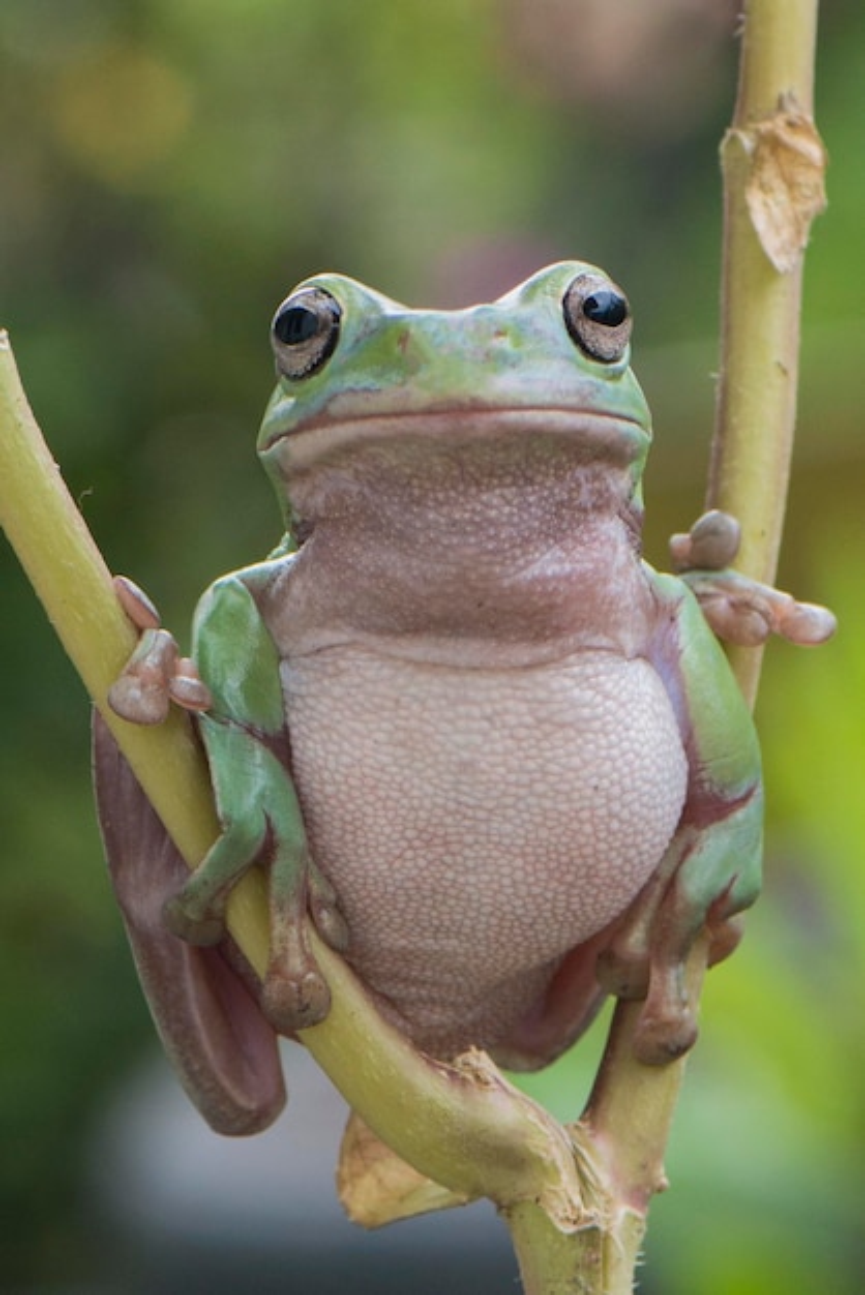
the frog @ (443, 708) depth:
9.2in
width of the frog @ (443, 708):
1.8in
